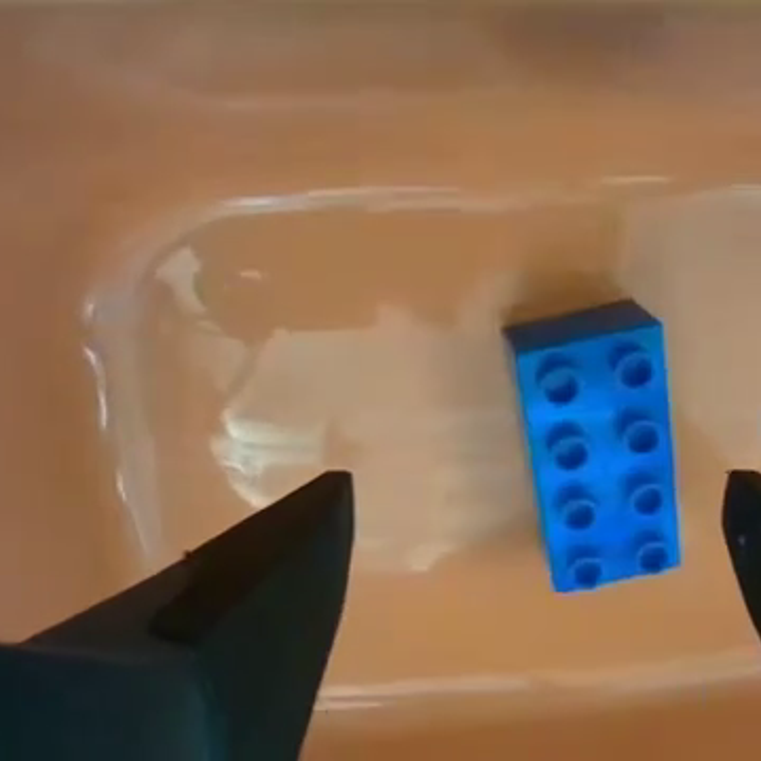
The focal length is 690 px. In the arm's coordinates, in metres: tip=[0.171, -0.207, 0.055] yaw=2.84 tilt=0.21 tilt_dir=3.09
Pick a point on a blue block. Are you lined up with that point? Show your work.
Blue block: pixel (590, 442)
Where the gripper would land: (455, 386)
Error right in the image ≈ 0.028 m
Error up in the image ≈ -0.009 m
Image right, in the arm's axes = (cos(yaw), sin(yaw)) = (cos(2.84), sin(2.84)) = (-0.955, 0.297)
Image up, in the arm's axes = (-sin(yaw), cos(yaw)) = (-0.297, -0.955)
Move = error right · image right + error up · image up = 0.028 · (-0.955, 0.297) + (-0.009) · (-0.297, -0.955) = (-0.024, 0.017) m
Target = tip + move = (0.171, -0.207) + (-0.024, 0.017) = (0.147, -0.190) m
Distance to move = √((-0.024)² + 0.017²) = 0.029 m
Lined up (within 0.02 m)? 0.029 ≥ 0.02, so no
